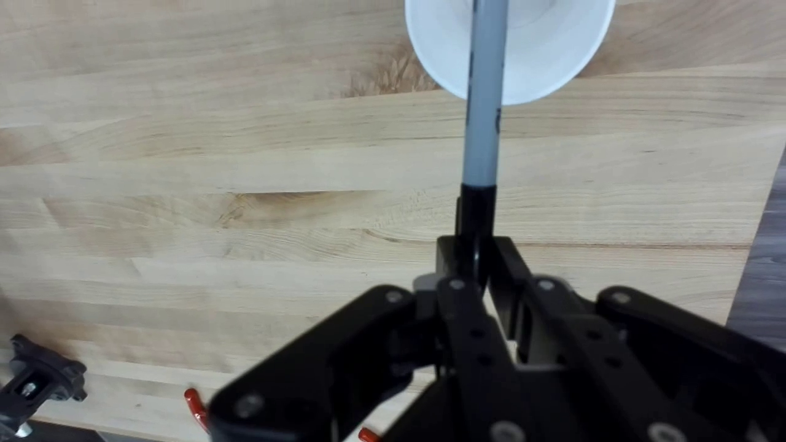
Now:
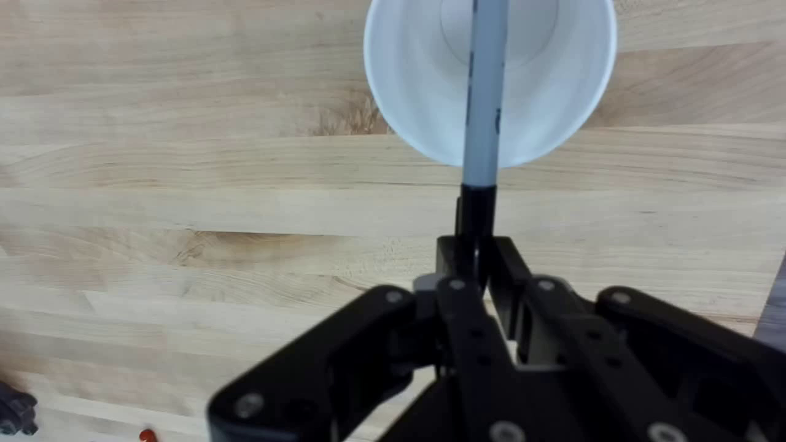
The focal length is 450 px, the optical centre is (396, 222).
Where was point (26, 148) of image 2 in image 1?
[79, 124]
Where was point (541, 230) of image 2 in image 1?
[554, 174]
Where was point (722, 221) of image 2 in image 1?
[716, 156]
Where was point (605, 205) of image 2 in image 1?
[611, 147]
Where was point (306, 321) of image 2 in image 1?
[338, 274]
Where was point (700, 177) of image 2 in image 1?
[695, 116]
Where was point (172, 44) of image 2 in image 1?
[216, 19]
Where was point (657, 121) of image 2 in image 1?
[655, 67]
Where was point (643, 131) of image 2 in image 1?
[643, 76]
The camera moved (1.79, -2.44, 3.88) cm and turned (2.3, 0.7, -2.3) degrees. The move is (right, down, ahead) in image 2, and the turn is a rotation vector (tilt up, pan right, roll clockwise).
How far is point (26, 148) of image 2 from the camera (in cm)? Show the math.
In image 1: (79, 124)
Lens distortion: small
With the camera's turn undone = (79, 124) rotated by (-2.3, -0.7, 2.3) degrees = (77, 129)
Parallax in x = 77 − 26 = 51 px
Pixels from centre = 77 − 396 = -319 px
Depth = (focal length × move right − pixels from centre × move ahead) / parallax = (450 × 1.79 − (-319) × 3.88) / 51 = (805.5 − (-1237.72)) / 51 = 2043.22 / 51 = 40.1 cm
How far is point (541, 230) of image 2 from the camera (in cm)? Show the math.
In image 1: (554, 174)
Lens distortion: small
With the camera's turn undone = (554, 174) rotated by (-2.3, -0.7, 2.3) degrees = (549, 199)
Parallax in y = 199 − 230 = -31 px
Pixels from centre = 199 − 222 = -23 px
Depth = (focal length × move down − pixels from centre × move ahead) / parallax = (450 × (-2.44) − (-23) × 3.88) / (-31) = (-1098 − (-89.24)) / (-31) = -1008.76 / (-31) = 32.5 cm
